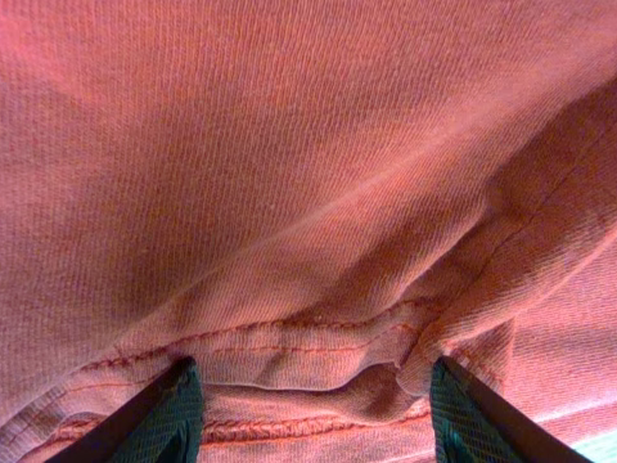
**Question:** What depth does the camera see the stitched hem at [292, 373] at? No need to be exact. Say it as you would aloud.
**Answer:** Nine centimetres

